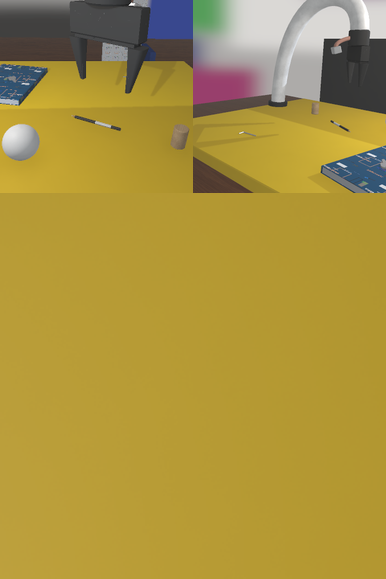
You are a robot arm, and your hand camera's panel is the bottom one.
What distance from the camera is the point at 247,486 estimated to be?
271 mm

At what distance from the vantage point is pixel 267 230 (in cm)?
25.2

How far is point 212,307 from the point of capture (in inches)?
10.08

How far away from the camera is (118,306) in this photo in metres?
0.253
